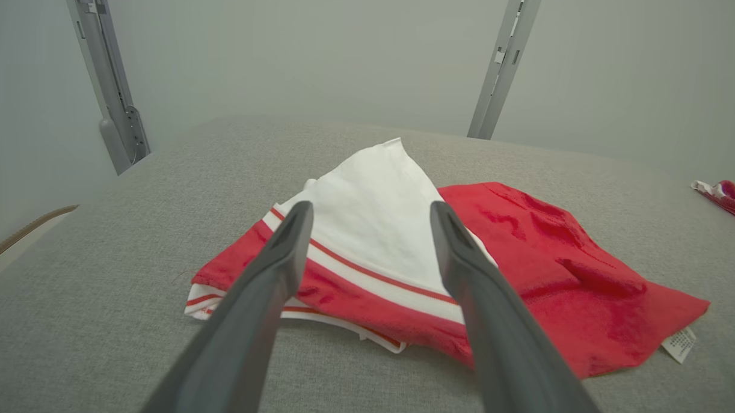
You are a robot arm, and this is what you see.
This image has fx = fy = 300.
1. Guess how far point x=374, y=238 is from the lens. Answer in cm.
Depth: 20.7cm.
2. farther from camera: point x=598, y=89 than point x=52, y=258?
yes
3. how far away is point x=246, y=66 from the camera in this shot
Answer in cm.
Somewhere near 74.4cm.
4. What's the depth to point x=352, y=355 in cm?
It's 20.2cm away.
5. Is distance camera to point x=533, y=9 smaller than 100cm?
yes
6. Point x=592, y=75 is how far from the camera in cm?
Around 75.9cm.
